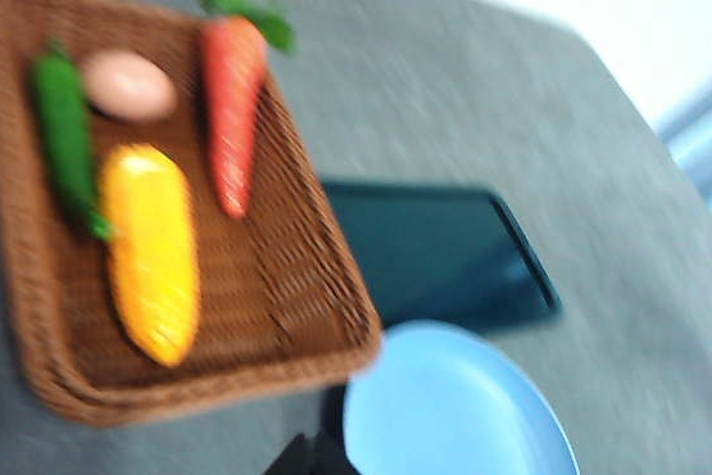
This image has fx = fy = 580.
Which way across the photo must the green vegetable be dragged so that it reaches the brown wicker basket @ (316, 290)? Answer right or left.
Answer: right
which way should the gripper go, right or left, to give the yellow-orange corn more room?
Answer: right
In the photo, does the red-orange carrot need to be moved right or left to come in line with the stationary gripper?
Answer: right
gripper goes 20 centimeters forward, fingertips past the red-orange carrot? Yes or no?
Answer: no
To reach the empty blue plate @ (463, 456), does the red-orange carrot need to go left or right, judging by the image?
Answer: right
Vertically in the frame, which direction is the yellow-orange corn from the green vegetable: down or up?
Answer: down
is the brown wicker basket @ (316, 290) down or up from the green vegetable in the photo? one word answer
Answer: down
